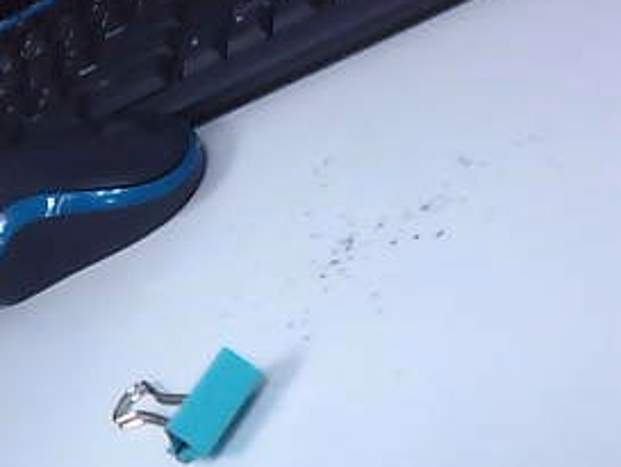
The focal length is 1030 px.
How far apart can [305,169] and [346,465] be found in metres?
0.128

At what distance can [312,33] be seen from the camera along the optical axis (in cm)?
36.6

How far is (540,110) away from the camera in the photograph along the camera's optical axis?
0.289 meters

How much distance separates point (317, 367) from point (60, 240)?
129 millimetres

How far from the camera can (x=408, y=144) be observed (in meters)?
0.308

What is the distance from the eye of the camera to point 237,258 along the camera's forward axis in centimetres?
30.7

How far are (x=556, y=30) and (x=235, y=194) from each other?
0.108 metres

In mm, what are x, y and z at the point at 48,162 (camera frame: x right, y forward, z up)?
(-88, 347, 24)

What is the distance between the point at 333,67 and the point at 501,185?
11.8 cm

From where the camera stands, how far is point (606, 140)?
10.44 inches

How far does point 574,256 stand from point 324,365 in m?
0.063

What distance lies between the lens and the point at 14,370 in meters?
0.324

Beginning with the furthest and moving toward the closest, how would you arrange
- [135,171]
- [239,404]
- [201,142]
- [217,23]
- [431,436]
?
[217,23]
[201,142]
[135,171]
[239,404]
[431,436]

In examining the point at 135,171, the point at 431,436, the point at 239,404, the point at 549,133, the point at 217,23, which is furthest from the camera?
the point at 217,23

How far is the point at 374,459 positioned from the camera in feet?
0.714

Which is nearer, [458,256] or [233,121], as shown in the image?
[458,256]

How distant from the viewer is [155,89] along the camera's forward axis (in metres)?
0.386

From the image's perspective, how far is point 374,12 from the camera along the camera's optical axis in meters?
0.359

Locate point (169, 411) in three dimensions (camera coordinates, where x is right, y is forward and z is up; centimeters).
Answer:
(-3.6, 26.3, -4.6)

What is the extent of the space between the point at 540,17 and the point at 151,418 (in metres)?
0.169

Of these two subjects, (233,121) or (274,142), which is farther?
(233,121)

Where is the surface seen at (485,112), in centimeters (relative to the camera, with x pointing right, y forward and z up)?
(4.9, 30.1, 3.3)
